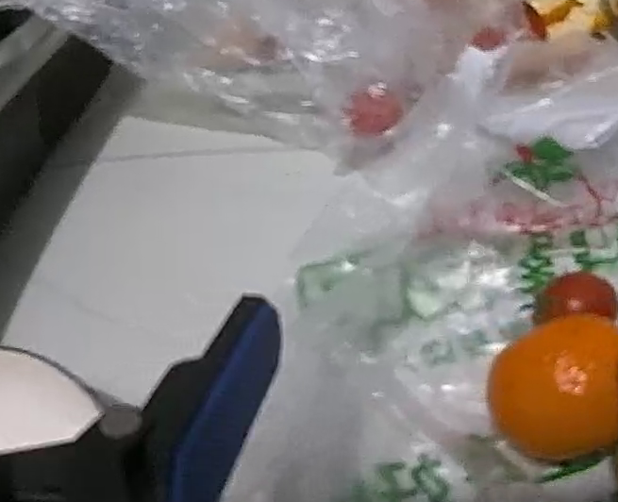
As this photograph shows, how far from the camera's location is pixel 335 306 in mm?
203

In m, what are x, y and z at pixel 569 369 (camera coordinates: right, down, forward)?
(0.064, 0.032, 0.134)

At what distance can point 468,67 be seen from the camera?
20.3 centimetres

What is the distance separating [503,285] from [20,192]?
0.289 m

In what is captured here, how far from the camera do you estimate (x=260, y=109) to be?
1.046 feet

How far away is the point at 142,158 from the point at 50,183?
0.221ft

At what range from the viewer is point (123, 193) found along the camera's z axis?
1.049ft

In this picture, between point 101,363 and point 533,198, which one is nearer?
point 533,198

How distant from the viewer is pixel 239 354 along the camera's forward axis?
4.10 inches

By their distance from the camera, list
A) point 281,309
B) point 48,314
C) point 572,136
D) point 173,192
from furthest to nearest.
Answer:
point 173,192 > point 48,314 > point 281,309 > point 572,136

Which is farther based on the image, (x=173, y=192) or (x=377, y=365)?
(x=173, y=192)

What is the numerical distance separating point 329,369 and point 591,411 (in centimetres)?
8.4

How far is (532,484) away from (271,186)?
0.632 feet

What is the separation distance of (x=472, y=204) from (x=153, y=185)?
18.7 centimetres

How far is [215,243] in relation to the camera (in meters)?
0.269

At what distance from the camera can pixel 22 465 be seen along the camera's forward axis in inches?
3.26

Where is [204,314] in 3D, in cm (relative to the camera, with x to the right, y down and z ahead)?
(-4.4, 2.7, 23.7)

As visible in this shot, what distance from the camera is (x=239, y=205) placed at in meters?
0.287

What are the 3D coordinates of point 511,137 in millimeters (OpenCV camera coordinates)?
(75, -42, 201)

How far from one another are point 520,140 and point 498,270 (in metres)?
0.050

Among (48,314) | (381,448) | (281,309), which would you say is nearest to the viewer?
(381,448)

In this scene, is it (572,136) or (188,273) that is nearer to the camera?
(572,136)

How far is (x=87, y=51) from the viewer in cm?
37.1
